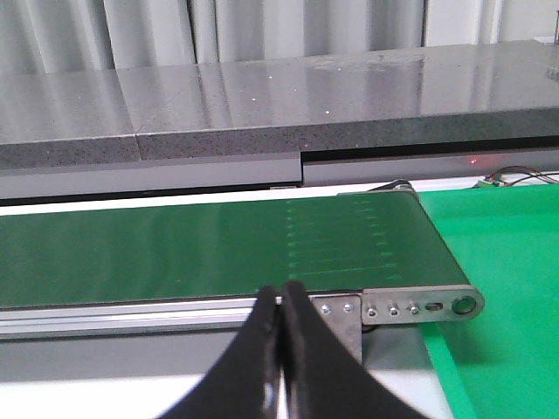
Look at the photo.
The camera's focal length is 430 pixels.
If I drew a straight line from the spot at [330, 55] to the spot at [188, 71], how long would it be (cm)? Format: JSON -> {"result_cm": 35.6}
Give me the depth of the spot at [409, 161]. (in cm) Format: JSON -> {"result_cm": 60.1}
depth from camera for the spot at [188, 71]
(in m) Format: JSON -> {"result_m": 1.041}
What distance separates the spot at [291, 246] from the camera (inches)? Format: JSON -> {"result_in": 13.7}
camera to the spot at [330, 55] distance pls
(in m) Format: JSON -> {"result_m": 1.085}
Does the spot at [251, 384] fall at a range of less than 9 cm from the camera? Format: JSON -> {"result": true}
